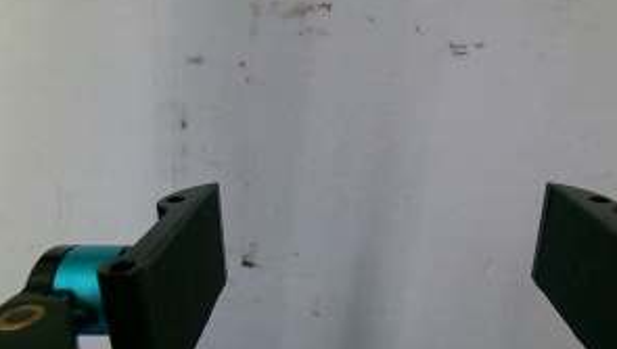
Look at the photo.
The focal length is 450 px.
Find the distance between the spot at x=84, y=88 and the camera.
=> About 238 mm from the camera.
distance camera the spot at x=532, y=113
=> Its depth is about 206 mm.
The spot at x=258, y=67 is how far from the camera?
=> It's about 224 mm away.
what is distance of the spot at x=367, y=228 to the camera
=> Its depth is about 219 mm.
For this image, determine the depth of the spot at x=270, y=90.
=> Depth: 224 mm.
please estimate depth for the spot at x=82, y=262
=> 81 mm from the camera.
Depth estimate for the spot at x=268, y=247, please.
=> 226 mm.
